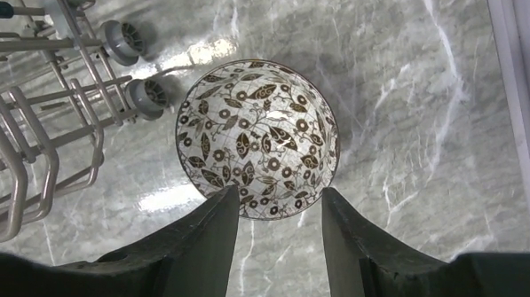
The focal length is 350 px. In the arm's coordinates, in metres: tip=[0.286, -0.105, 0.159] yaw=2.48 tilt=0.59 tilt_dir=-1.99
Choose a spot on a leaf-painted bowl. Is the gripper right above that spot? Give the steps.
Leaf-painted bowl: at (257, 127)
Where the gripper would land: (312, 126)
Offset right in the picture ≈ -0.046 m
Offset up in the picture ≈ -0.006 m
Picture right, in the arm's axes = (cos(yaw), sin(yaw)) = (cos(2.48), sin(2.48)) = (-0.789, 0.614)
Picture up, in the arm's axes = (-sin(yaw), cos(yaw)) = (-0.614, -0.789)
Move = offset right × picture right + offset up × picture up = -0.046 × (-0.789, 0.614) + (-0.006) × (-0.614, -0.789) = (0.040, -0.024) m
Target = tip + move = (0.286, -0.105) + (0.040, -0.024) = (0.326, -0.129) m
Distance to move = √(0.040² + (-0.024)²) = 0.047 m
Lined up (within 0.02 m)? 0.047 ≥ 0.02, so no
